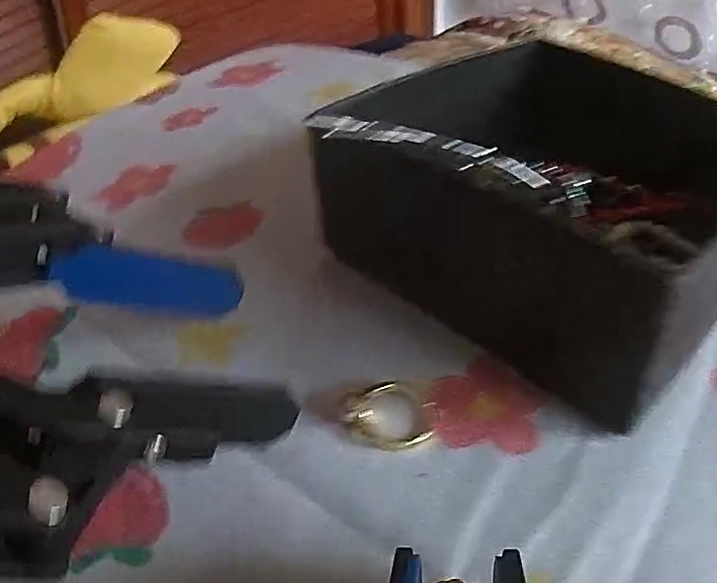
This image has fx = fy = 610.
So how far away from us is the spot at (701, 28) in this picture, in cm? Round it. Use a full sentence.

The estimated depth of the spot at (701, 28) from the camera is 160 centimetres.

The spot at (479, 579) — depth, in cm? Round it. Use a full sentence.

From the lens, the spot at (479, 579) is about 13 centimetres away.

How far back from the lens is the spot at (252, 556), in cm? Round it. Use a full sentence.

Along the camera's viewing axis, the spot at (252, 556) is 14 centimetres out.

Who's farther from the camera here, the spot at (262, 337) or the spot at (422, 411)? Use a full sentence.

Between the spot at (262, 337) and the spot at (422, 411), the more distant from the lens is the spot at (262, 337).

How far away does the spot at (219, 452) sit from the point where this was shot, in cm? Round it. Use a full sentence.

From where the picture was taken, the spot at (219, 452) is about 16 centimetres away.

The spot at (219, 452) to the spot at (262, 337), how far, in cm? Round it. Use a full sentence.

The distance separating the spot at (219, 452) and the spot at (262, 337) is roughly 5 centimetres.

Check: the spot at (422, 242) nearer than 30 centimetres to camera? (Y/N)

Y

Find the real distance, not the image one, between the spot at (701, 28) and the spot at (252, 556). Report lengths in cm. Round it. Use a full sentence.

A string stretched from the spot at (701, 28) to the spot at (252, 556) would measure 205 centimetres.

